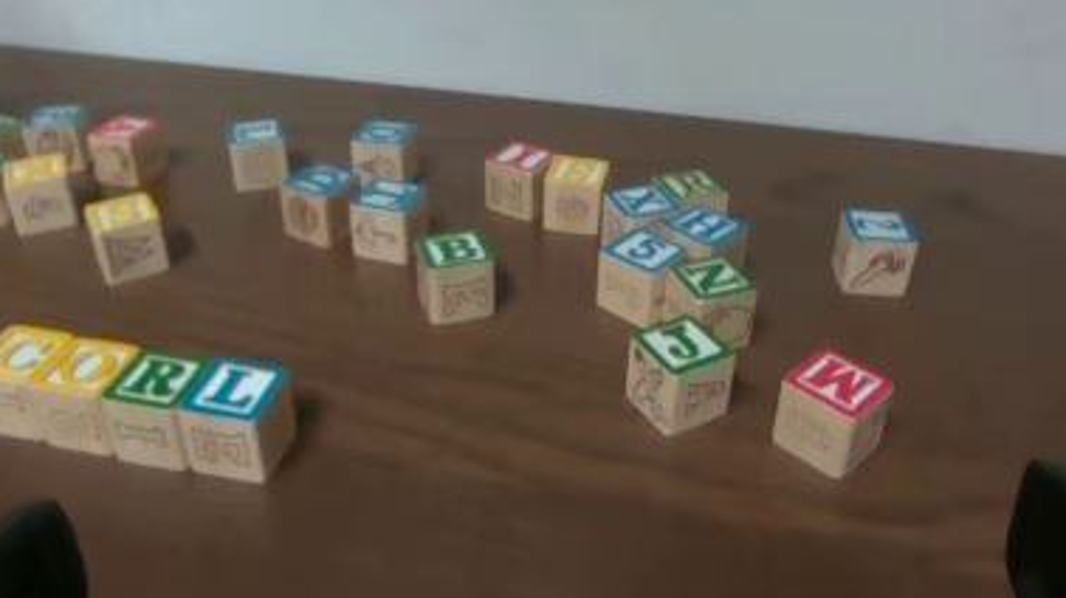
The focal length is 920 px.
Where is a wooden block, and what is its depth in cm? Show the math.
Location: (833, 393)
Endpoints: (783, 389), (879, 437)
Apparent size = √((879 - 783)² + (437 - 389)²) = 107 px
Physical size ≈ 3.9 cm
Depth = focal length × physical size / apparent size = 920 × 3.9 / 107 = 33.5 cm
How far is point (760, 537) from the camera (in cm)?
31.3
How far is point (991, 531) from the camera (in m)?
0.316
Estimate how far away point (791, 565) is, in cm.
30.3
